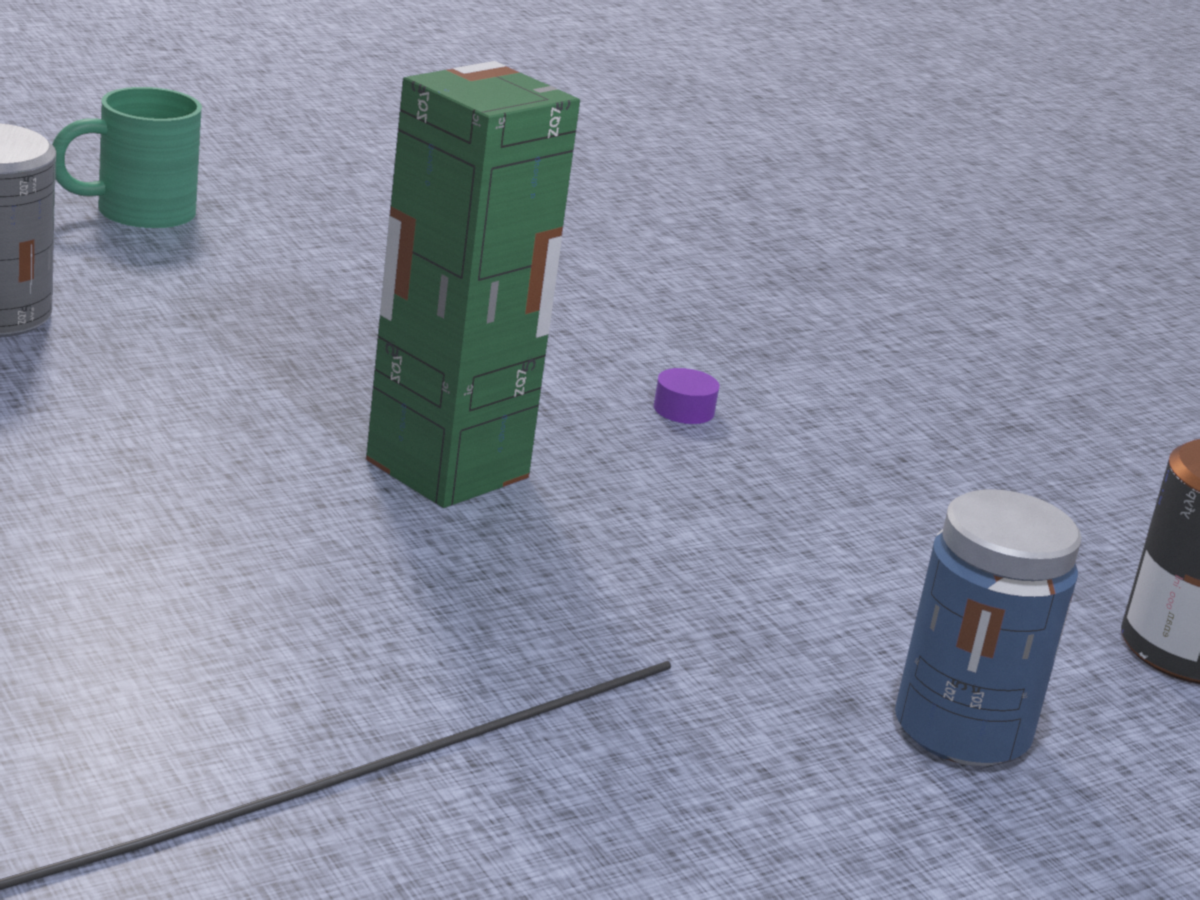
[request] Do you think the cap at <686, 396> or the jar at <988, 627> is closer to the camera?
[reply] The closer one is the jar.
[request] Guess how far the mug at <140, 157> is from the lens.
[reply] Around 145.1 cm.
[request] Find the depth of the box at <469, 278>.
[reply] Approximately 112.5 cm.
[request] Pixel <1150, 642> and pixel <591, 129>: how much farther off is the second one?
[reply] Just about 64.5 cm.
